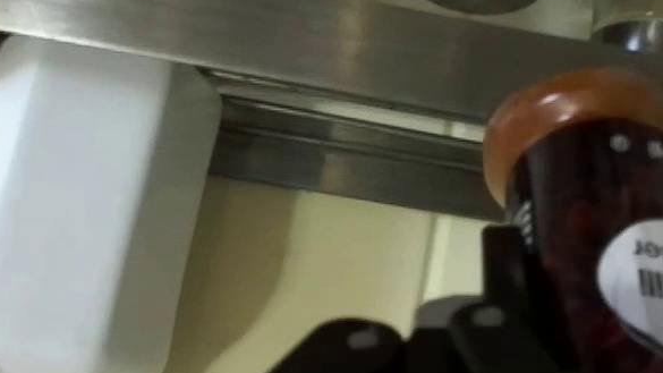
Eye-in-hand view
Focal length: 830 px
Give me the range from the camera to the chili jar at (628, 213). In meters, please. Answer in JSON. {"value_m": 0.14}
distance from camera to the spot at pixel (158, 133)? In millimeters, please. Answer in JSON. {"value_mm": 224}
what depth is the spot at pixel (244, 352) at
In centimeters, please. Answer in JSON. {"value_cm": 26}
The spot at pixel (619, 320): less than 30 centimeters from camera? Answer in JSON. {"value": true}
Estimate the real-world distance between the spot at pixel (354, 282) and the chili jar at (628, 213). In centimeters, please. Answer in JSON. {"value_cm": 13}
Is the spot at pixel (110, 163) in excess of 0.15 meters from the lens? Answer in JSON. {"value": true}
